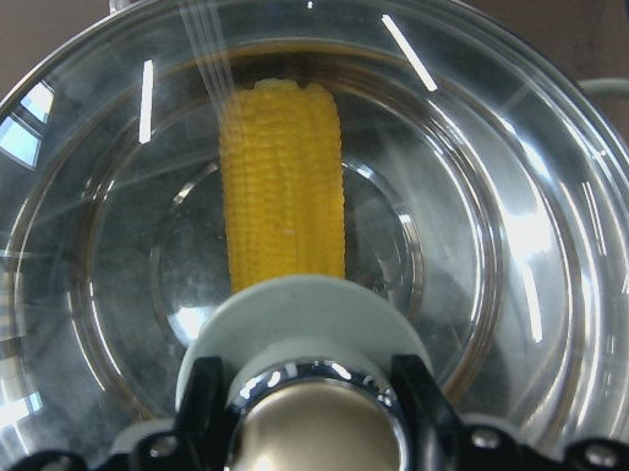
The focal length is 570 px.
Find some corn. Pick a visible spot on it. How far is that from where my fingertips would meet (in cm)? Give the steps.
Where the fingertips would meet: at (306, 386), depth ~ 16.0 cm
Corn: at (280, 155), depth ~ 22.0 cm
Ahead = object depth - fingertip depth = 22.0 - 16.0 = 6.0 cm
Right of the fingertips ~ -0.6 cm
Down from the fingertips ~ -6.7 cm
Straight-line distance = sqrt(ahead**2 + right**2 + down**2) = sqrt(6.0**2 + (-0.6)**2 + (-6.7)**2) = 9.0 cm
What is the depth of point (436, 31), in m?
0.185
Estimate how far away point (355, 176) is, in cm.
28.5
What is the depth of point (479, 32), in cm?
18.0
